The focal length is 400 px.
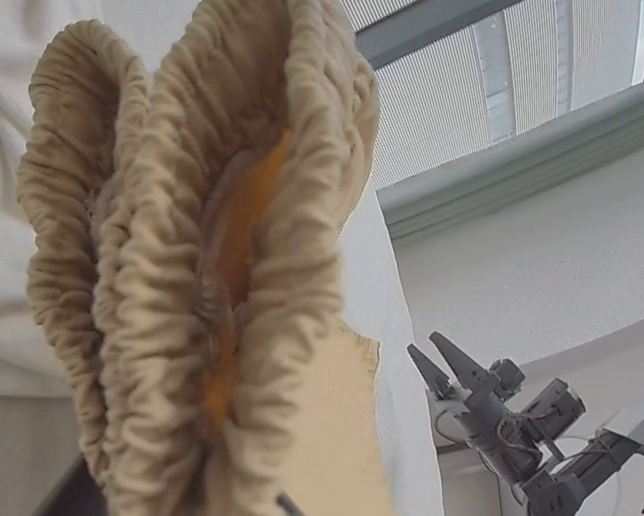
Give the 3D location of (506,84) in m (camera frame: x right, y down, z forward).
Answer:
(0.818, -0.683, 1.648)

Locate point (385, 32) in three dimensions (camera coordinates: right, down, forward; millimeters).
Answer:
(268, -766, 1335)

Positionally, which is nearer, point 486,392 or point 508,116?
point 486,392

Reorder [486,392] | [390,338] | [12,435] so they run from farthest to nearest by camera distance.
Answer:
[390,338] > [486,392] > [12,435]

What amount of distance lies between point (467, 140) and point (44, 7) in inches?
78.76

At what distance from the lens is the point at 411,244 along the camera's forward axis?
220.7 centimetres

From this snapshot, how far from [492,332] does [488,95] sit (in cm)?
104.1

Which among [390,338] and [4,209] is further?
[390,338]

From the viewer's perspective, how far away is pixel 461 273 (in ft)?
6.847

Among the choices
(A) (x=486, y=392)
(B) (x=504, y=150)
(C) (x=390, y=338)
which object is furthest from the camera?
(B) (x=504, y=150)

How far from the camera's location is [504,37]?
1435 millimetres

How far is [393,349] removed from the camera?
0.757 metres

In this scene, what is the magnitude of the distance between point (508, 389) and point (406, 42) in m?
1.215

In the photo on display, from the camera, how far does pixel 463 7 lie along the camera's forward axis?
1.256 m

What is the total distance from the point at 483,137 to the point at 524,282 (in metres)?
0.691

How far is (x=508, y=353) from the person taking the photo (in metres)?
1.902

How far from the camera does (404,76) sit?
1.488 m

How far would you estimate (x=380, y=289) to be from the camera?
0.818m

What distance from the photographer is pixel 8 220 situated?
0.099 meters

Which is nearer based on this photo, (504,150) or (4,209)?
(4,209)

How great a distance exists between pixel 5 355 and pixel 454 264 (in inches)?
84.86

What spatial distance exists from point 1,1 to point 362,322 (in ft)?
1.727

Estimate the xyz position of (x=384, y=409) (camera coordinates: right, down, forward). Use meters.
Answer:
(0.092, 0.201, 0.555)
